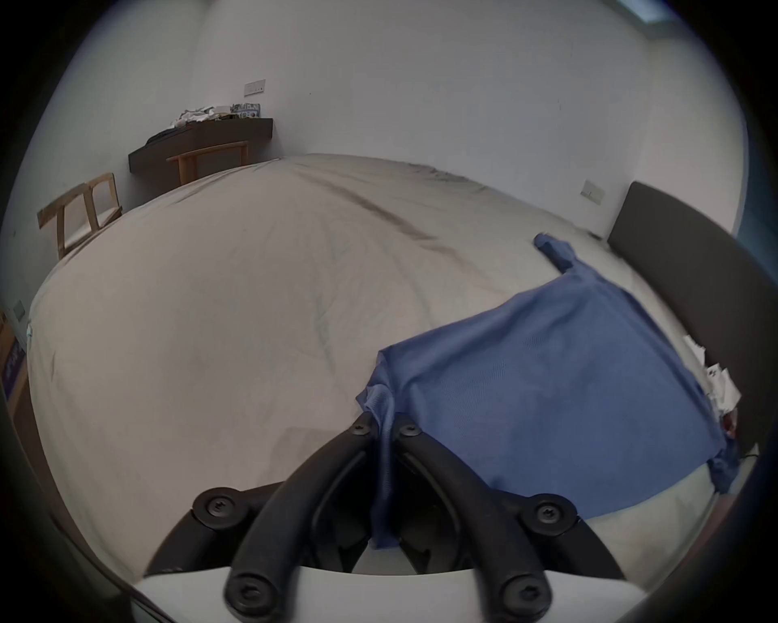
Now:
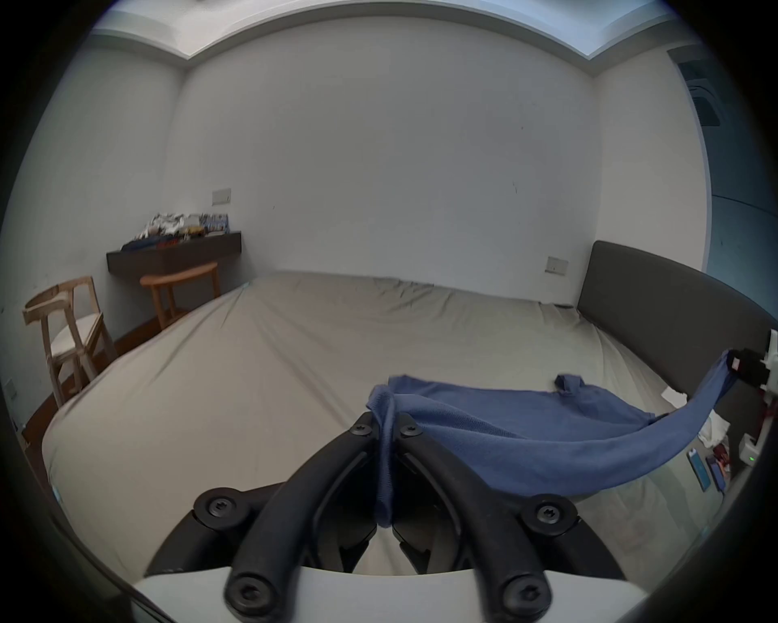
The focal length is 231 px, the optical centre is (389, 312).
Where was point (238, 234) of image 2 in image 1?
[270, 120]
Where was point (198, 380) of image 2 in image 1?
[221, 195]
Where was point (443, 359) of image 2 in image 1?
[479, 209]
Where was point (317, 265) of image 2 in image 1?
[349, 148]
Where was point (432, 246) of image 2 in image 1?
[470, 141]
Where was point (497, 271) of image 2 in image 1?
[533, 180]
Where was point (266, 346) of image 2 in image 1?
[297, 178]
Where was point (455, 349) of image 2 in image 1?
[491, 209]
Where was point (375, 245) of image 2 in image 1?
[412, 132]
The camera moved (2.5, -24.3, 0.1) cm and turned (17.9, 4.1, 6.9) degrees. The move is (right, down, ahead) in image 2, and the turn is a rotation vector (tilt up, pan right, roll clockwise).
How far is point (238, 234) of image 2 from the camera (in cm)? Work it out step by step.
Same point in image 1: (270, 120)
Lens distortion: too large to triangulate
Depth ~ 122.1 cm
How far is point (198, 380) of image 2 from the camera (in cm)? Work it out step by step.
Same point in image 1: (221, 195)
Lens distortion: too large to triangulate
Depth ~ 39.9 cm
